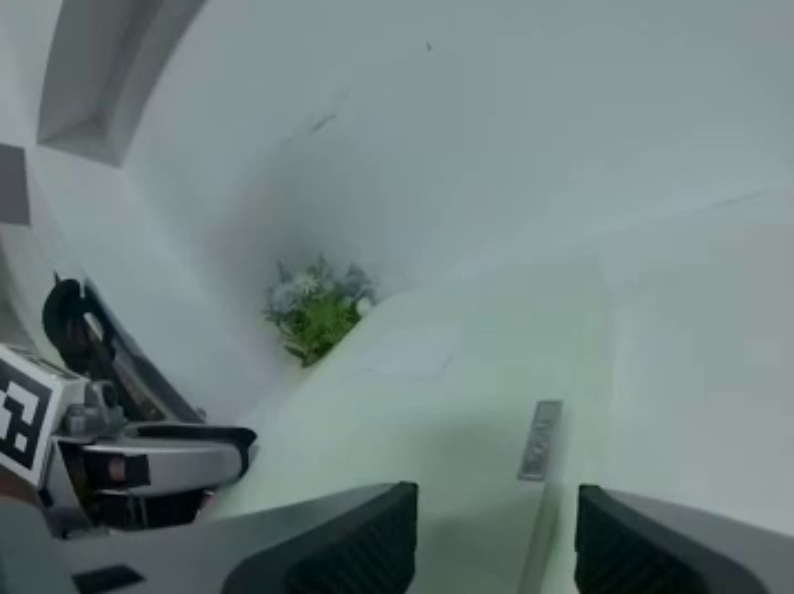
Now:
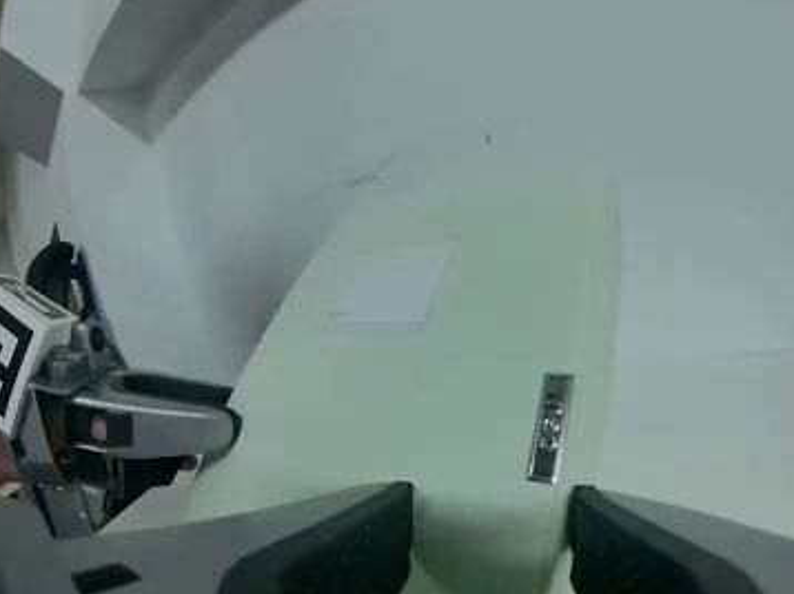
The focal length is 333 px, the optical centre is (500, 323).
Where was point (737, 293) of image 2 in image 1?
[710, 139]
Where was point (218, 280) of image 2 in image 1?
[218, 263]
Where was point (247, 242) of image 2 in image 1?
[234, 217]
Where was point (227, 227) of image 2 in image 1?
[212, 209]
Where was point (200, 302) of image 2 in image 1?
[208, 291]
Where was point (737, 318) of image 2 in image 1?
[716, 164]
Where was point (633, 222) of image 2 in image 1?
[589, 89]
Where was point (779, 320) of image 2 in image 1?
[760, 161]
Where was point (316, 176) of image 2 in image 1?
[280, 131]
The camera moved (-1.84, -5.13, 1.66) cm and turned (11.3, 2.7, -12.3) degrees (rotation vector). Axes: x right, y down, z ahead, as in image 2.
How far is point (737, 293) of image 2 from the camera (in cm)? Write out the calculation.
Same point in image 1: (710, 139)
Lens distortion: too large to triangulate
Depth by eye ≈ 32.5 cm
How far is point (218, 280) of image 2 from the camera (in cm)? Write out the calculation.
Same point in image 1: (218, 263)
Lens distortion: too large to triangulate
Depth by eye ≈ 55.0 cm
